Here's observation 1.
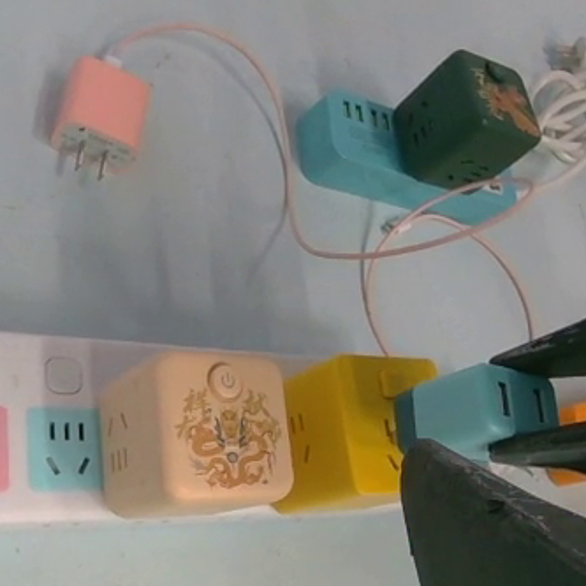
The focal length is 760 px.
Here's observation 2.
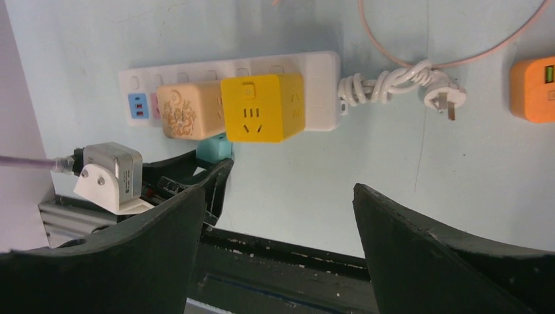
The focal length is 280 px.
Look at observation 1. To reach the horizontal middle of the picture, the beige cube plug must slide right.
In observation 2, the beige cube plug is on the left.
